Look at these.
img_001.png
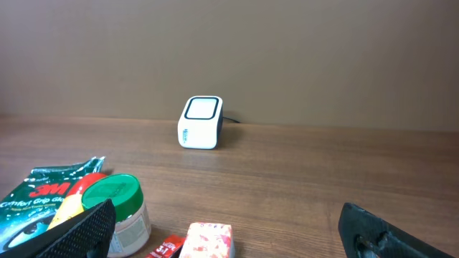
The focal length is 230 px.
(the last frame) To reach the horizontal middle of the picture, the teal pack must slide right.
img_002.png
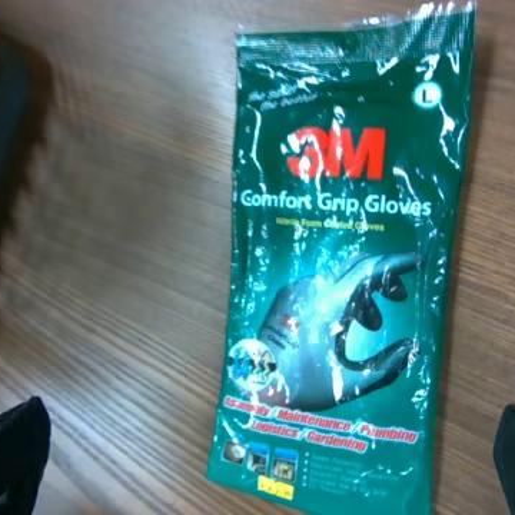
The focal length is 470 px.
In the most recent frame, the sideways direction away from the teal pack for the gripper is left.
